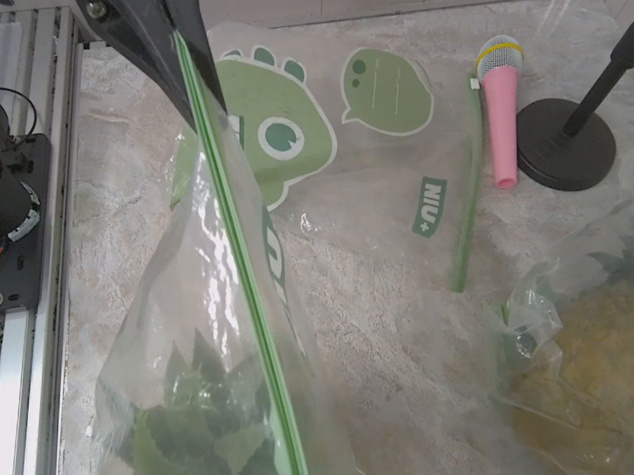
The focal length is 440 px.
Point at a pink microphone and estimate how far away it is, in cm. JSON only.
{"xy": [499, 65], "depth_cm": 51.6}
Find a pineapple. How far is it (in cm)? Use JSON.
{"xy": [604, 401], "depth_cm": 29.1}
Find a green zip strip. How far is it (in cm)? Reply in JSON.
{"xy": [476, 150], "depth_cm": 50.0}
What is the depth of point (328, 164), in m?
0.447
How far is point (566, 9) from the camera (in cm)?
61.8
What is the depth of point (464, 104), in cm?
52.5
